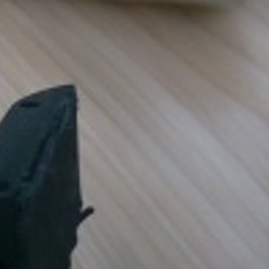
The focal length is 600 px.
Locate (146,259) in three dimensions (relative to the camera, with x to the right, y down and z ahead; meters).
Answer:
(0.004, 0.033, 0.161)

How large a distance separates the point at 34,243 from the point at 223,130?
0.11 m

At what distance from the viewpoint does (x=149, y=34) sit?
0.633ft

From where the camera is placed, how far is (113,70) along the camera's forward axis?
186mm

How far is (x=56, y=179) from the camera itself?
0.277ft

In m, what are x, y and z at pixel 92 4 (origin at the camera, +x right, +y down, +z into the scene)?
(-0.014, -0.044, 0.198)

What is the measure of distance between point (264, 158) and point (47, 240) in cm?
10.6

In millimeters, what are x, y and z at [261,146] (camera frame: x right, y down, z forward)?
(38, 4, 176)

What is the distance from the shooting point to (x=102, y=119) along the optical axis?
17.9 cm

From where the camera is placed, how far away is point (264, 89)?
0.18 metres

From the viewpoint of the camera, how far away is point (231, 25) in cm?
19.6

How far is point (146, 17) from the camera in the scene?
0.20m

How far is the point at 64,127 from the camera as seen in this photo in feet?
0.30

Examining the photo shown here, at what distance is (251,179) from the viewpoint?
171 mm

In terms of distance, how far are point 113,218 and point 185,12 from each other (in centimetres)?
7.5

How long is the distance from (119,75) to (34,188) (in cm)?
11.4
